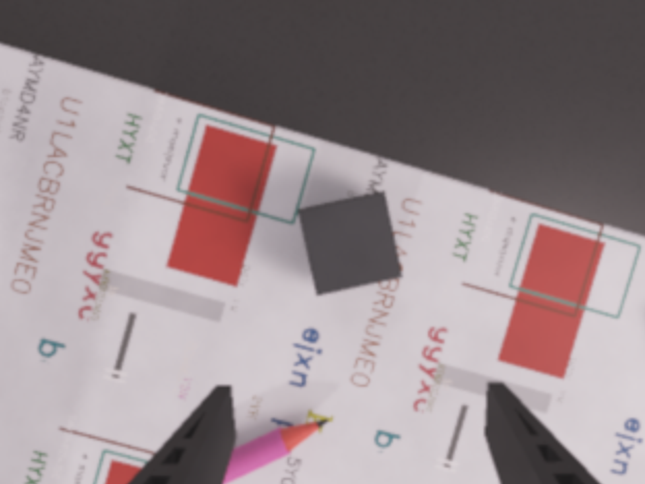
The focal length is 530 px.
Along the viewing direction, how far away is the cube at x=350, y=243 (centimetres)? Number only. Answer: 29.1
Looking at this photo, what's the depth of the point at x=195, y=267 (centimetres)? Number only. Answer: 34.2
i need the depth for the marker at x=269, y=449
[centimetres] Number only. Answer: 33.0
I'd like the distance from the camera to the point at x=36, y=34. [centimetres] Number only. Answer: 118.2
